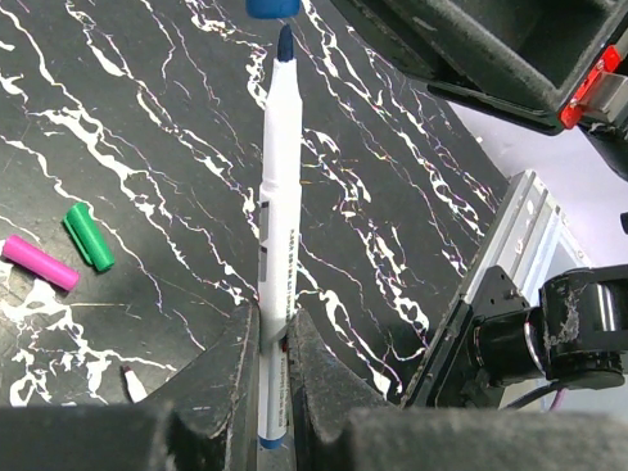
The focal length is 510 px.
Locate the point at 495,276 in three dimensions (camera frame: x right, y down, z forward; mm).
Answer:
(187, 43, 533)

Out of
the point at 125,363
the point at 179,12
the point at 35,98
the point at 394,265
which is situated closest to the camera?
the point at 125,363

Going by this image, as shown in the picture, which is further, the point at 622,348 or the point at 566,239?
the point at 566,239

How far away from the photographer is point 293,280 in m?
0.13

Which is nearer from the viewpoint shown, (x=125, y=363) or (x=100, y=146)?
(x=125, y=363)

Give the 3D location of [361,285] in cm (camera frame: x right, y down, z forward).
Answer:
(3.9, 4.2, 42.1)

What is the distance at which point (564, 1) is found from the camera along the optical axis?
11.9 cm

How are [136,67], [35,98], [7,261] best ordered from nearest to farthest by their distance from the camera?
[7,261]
[35,98]
[136,67]

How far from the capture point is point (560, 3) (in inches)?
4.71

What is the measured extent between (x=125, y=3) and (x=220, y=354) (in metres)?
0.35

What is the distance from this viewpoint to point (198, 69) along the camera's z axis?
393 mm

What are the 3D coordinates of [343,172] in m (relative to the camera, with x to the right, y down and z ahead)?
(0.026, -0.056, 0.455)

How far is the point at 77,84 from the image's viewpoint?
0.32 meters

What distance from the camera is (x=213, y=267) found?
34.0 centimetres

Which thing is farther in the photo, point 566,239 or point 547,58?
point 566,239

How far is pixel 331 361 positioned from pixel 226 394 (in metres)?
0.03

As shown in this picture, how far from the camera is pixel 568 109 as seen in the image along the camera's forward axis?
0.407 feet

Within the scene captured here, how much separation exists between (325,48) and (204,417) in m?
0.48

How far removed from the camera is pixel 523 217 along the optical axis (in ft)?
2.06

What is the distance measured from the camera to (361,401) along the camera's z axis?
8.1 cm

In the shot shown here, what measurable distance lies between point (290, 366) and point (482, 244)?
496mm

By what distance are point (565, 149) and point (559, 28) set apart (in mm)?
574

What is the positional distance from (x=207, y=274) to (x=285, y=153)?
0.780 feet
